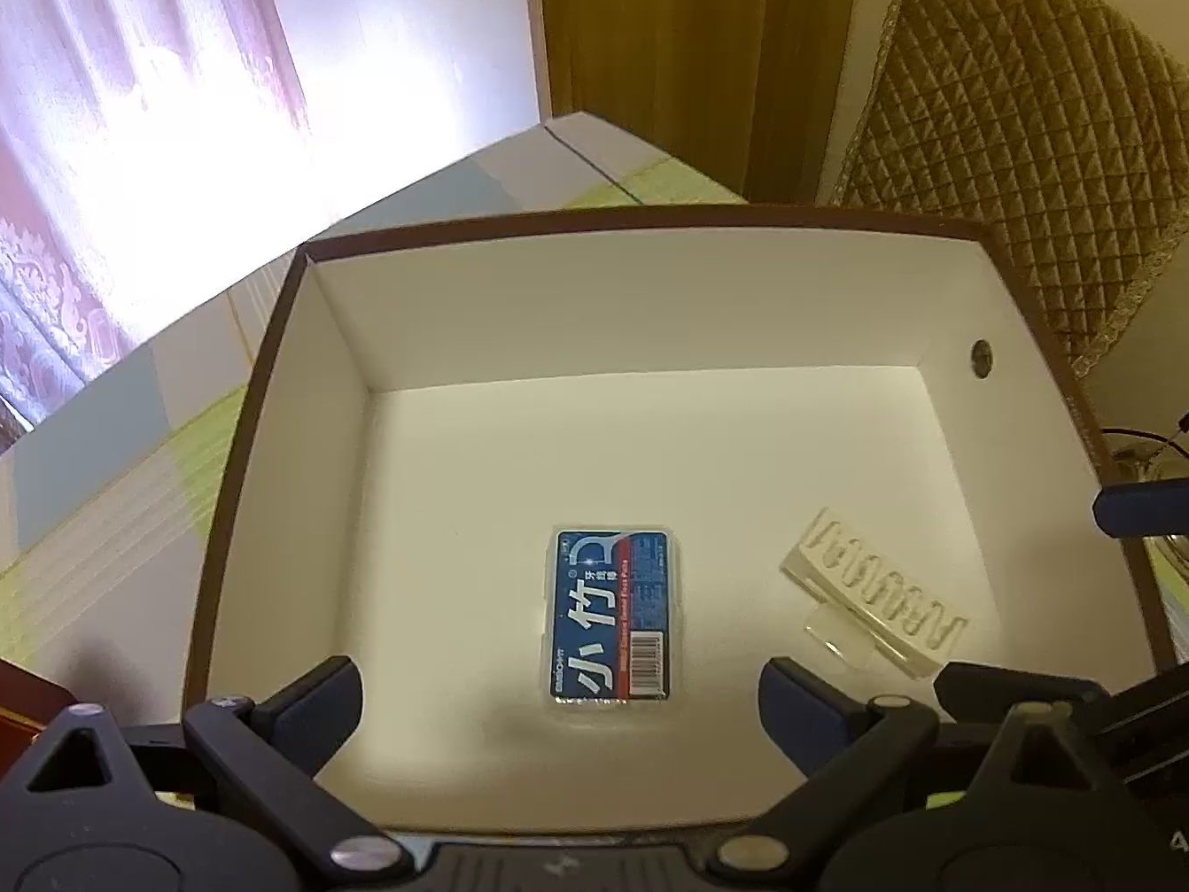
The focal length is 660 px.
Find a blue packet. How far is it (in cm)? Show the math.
Position in the image: (610, 616)
Edges: (550, 616), (668, 616)
Apparent size = 668 − 550 = 118 px
True size ≈ 4.9 cm
Distance = focal length × true size / apparent size = 660 × 4.9 / 118 = 27.4 cm
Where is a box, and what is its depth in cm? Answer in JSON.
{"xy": [958, 285], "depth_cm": 28.8}
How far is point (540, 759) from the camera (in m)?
0.273
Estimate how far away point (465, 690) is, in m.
0.291
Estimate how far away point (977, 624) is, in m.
0.286
